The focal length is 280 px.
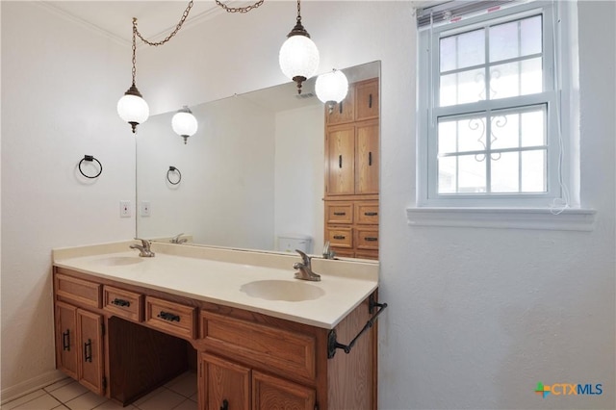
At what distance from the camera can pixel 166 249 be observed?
209 cm

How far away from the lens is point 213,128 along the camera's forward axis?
75.6 inches

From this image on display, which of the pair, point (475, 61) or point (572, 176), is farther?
point (475, 61)

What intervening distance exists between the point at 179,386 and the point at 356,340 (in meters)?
1.44

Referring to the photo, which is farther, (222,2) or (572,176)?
(222,2)

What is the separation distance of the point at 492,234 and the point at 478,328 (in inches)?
15.2

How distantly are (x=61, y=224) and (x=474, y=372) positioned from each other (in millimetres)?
2512

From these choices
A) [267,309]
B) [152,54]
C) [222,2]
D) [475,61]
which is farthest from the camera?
[152,54]

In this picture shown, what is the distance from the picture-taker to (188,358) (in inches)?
79.2

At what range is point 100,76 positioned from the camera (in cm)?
207

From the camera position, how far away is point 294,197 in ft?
5.19

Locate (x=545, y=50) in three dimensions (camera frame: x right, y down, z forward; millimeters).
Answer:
(926, -603, 1080)

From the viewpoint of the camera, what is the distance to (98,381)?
1.58 meters

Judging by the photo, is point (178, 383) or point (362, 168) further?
point (178, 383)

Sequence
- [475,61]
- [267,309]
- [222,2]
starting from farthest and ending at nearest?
[222,2] > [475,61] > [267,309]

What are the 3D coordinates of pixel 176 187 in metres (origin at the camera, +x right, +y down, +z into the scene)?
(-1.01, -0.14, 2.13)

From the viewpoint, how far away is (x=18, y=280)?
5.56 ft

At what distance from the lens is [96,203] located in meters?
2.05

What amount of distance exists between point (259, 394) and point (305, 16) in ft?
5.87

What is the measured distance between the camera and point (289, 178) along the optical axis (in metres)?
1.59

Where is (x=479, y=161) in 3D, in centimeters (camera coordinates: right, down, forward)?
(74, -19, 119)

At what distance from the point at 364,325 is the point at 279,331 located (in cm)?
41

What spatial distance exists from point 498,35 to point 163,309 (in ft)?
6.27
